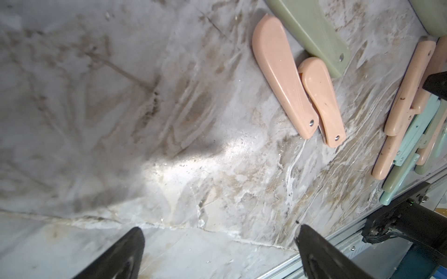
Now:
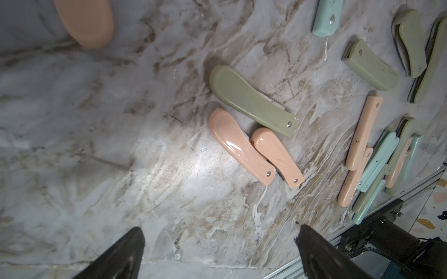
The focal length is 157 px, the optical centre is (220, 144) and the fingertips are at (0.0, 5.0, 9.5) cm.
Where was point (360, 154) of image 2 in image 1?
[403, 116]
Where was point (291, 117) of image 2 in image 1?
[344, 48]
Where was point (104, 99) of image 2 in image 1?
out of view
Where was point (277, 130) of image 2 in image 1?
[328, 63]
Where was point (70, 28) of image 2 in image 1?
out of view
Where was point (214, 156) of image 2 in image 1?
[253, 90]
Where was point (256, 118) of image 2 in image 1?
[309, 40]
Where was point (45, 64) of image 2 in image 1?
out of view
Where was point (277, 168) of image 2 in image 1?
[321, 117]
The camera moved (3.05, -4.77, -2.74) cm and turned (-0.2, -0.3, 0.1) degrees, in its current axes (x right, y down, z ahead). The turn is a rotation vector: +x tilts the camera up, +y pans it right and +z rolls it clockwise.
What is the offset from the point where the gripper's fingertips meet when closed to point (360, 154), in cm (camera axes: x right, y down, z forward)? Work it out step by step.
In image 1: (403, 116)
Lens distortion: small
Without the rotation = (403, 116) rotated by (0.2, 0.3, -0.1) degrees = (405, 115)
Parallax in x = 405 − 360 = 45 px
Pixels from centre = 405 − 220 = 185 px
Depth = (focal length × move right − pixels from centre × move ahead) / parallax = (157 × 3.05 − 185 × (-2.74)) / 45 = (478.85 − (-506.9)) / 45 = 985.75 / 45 = 21.9 cm
Right of the camera = (x − centre x) × depth / focal length = (360 − 220) × 21.9 / 157 = 19.5 cm
Down from the camera = (y − centre y) × depth / focal length = (154 − 144) × 21.9 / 157 = 1.4 cm
Offset = (right, down, depth) − fingertips = (19.5, 1.4, 21.9) − (0.0, 5.0, 9.5) = (19.5, -3.6, 12.4) cm
Would the fingertips close on that exact spot? no
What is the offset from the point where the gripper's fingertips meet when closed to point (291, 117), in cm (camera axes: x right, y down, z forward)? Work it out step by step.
In image 1: (344, 48)
Lens distortion: small
Without the rotation = (344, 48) rotated by (0.2, 0.3, -0.1) degrees = (345, 47)
Parallax in y = 47 − 117 = -70 px
Pixels from centre = 47 − 144 = -97 px
Depth = (focal length × move down − pixels from centre × move ahead) / parallax = (157 × (-4.77) − (-97) × (-2.74)) / (-70) = (-748.89 − 265.78) / (-70) = -1014.67 / (-70) = 14.5 cm
Right of the camera ≈ 6.6 cm
Down from the camera ≈ -2.3 cm
Offset = (right, down, depth) − fingertips = (6.6, -2.3, 14.5) − (0.0, 5.0, 9.5) = (6.6, -7.3, 5.0) cm
Would the fingertips close on that exact spot? no
